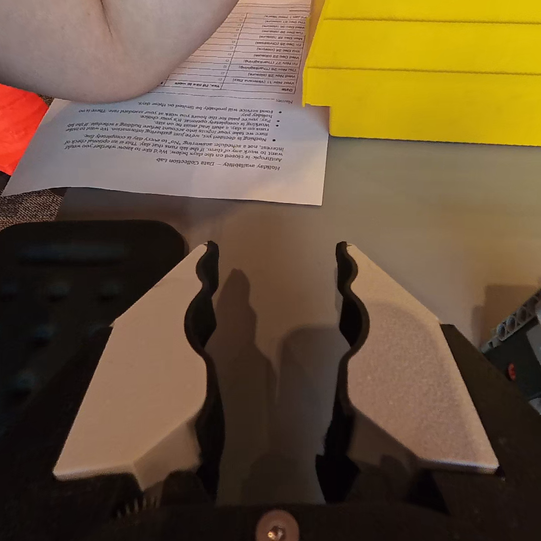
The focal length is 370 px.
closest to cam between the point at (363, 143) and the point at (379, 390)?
point at (379, 390)
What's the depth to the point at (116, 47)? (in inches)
9.1
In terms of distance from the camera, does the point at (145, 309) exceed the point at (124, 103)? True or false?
False.
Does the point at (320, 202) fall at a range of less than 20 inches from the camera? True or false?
True.
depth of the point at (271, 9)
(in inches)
13.7
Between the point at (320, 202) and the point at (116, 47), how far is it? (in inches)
6.1
